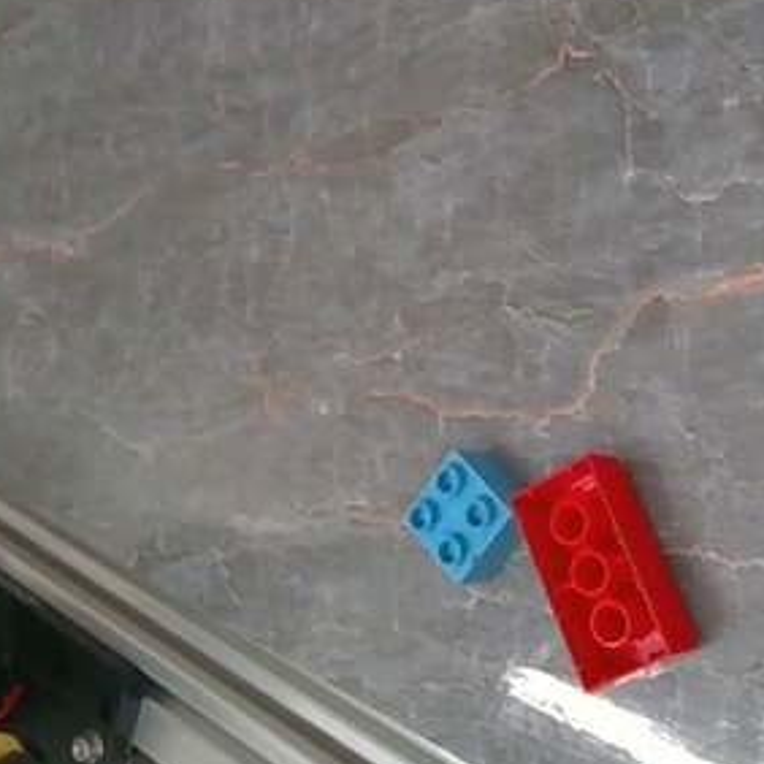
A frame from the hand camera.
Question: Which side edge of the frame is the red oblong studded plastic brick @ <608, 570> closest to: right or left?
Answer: right

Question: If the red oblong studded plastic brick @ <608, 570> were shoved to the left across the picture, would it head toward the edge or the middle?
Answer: the middle

